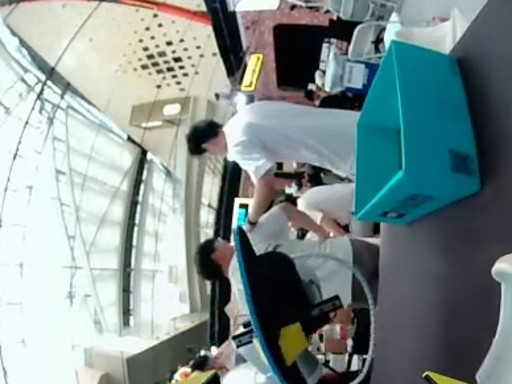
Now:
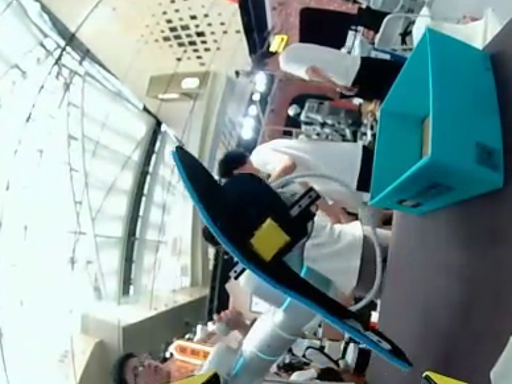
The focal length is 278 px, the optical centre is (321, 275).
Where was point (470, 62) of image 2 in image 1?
[437, 69]
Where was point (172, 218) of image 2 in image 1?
[165, 246]
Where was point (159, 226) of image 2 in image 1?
[153, 255]
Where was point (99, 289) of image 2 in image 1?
[99, 322]
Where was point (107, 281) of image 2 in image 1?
[107, 314]
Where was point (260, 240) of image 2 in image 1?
moved
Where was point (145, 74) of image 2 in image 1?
[127, 104]
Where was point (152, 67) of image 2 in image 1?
[133, 97]
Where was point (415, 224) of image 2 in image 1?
[400, 234]
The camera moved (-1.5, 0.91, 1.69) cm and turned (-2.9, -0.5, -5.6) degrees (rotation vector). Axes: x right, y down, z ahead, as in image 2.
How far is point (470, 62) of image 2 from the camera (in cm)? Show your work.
Same point in image 1: (437, 69)
Lens distortion: too large to triangulate
Depth ≈ 33.4 cm
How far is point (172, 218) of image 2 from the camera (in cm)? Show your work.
Same point in image 1: (165, 246)
Lens distortion: too large to triangulate
Depth ≈ 627.3 cm
